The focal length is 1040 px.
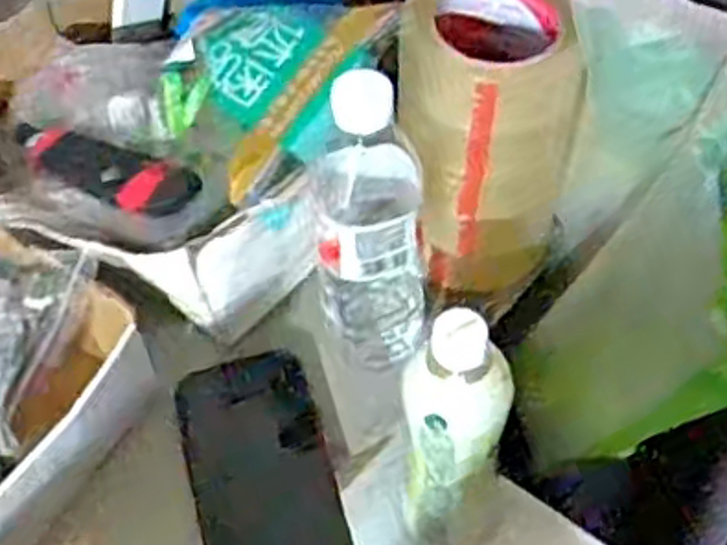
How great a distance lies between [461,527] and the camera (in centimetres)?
68.9

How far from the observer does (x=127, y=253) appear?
67.1cm

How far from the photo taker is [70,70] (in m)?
0.781

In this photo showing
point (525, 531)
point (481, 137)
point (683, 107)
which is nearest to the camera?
point (683, 107)

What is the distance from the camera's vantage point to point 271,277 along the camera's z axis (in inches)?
27.86

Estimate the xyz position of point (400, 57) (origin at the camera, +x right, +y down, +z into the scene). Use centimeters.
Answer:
(2.3, -13.3, 64.0)

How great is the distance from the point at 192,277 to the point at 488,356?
7.90 inches

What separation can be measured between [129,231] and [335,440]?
0.619 ft

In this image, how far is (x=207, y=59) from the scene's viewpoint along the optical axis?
63.8 centimetres

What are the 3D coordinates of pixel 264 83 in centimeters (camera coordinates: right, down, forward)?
(-5.8, -11.0, 60.7)

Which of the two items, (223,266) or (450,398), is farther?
(223,266)

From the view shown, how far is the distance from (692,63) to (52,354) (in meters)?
0.418

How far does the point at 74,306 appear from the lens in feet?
2.185

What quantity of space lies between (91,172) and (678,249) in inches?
15.06

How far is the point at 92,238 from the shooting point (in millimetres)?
680

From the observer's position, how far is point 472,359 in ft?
1.858

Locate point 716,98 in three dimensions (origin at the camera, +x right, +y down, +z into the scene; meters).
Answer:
(0.187, -0.092, 0.534)

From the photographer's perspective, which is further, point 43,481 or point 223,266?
point 223,266

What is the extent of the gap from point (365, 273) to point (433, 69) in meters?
0.135

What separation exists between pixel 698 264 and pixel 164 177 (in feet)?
1.111

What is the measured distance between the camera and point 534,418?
0.825m

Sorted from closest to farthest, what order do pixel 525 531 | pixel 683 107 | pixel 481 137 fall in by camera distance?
pixel 683 107, pixel 481 137, pixel 525 531

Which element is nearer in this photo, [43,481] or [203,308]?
[43,481]
